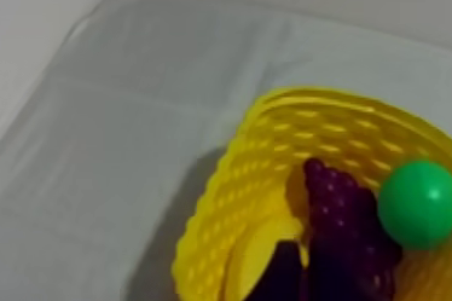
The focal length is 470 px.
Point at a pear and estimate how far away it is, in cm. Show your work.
Pixel: (421, 203)
Edges: (420, 160), (420, 249)
Apparent span = 249 - 160 = 89 px
True span ≈ 6.9 cm
Depth = focal length * true span / apparent span = 470 * 6.9 / 89 = 36.4 cm
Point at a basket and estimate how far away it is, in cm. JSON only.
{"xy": [249, 185], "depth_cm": 38.4}
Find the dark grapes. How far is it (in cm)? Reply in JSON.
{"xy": [337, 209], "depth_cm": 37.5}
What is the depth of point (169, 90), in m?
0.519
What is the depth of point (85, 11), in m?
0.600
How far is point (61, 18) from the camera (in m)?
0.540
